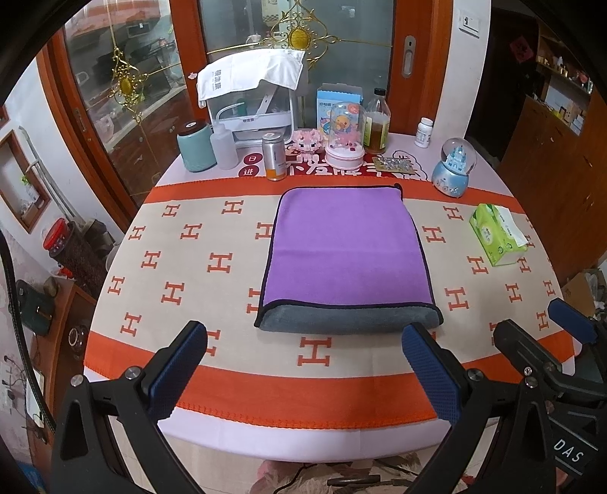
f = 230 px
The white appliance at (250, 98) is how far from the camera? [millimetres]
529 millimetres.
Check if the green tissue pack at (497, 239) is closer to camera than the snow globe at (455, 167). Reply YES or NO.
YES.
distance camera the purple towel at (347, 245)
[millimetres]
424 millimetres.
